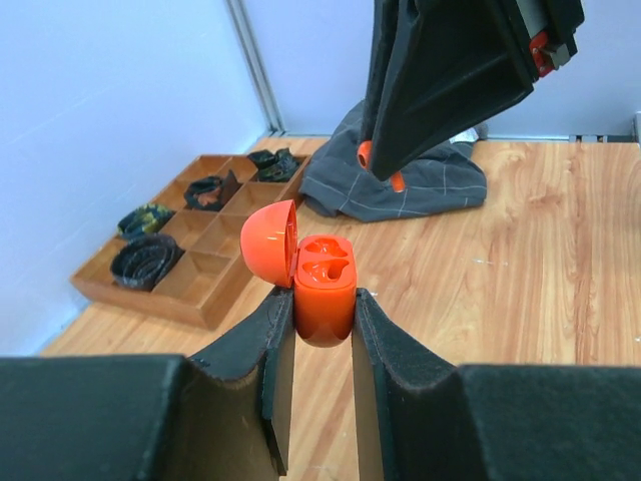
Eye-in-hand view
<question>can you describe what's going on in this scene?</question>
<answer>a gripper with black fingers is holding a small orange case with its lid flipped open, and another set of black jaws reaches in from the top right with a bit of orange at its tip. behind them is a wood-grain surface with a divided wooden tray holding rolled-up dark items, next to a crumpled dark grey cloth.</answer>
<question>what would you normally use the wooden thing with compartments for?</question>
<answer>it's normally used for keeping small items sorted and organized.</answer>
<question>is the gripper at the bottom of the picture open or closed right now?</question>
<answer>closed on an orange object</answer>
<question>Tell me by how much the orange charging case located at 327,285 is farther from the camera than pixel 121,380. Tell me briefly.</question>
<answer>3.4 inches, approximately.</answer>
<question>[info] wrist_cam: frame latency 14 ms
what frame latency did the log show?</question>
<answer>the log showed a frame latency of 14 ms.</answer>
